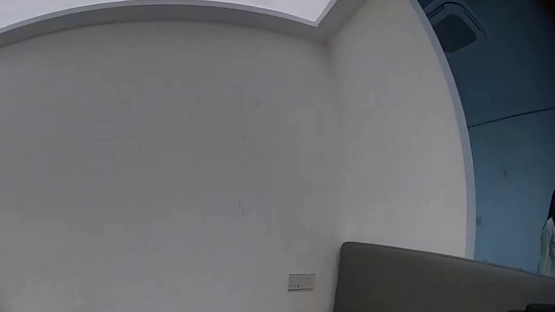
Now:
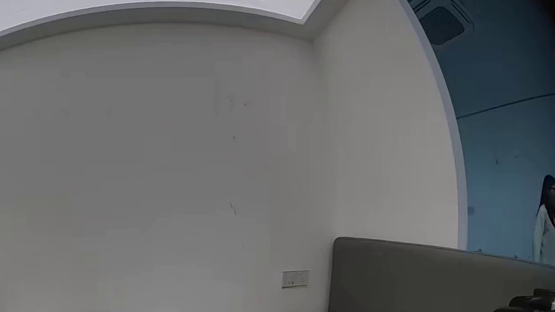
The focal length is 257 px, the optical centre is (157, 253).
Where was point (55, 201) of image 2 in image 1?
[63, 195]
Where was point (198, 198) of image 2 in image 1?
[206, 197]
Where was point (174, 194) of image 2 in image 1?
[183, 192]
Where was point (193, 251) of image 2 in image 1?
[200, 250]
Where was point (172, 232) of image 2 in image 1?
[179, 231]
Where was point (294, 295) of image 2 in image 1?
[299, 298]
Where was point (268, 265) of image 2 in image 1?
[274, 267]
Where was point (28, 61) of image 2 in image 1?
[40, 55]
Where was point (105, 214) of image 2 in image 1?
[113, 210]
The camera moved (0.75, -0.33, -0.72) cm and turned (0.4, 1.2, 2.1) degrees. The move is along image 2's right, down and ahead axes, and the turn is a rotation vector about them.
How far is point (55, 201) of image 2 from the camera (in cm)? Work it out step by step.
In image 1: (63, 195)
Lens distortion: too large to triangulate
Depth by eye ≈ 133.2 cm
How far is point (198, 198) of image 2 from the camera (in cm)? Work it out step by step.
In image 1: (206, 197)
Lens distortion: small
With the camera's turn undone = (206, 197) rotated by (-0.4, -1.2, -2.1) degrees = (198, 197)
Parallax in y = 197 - 198 = -1 px, too small to triangulate
Depth by eye ≈ 132.0 cm
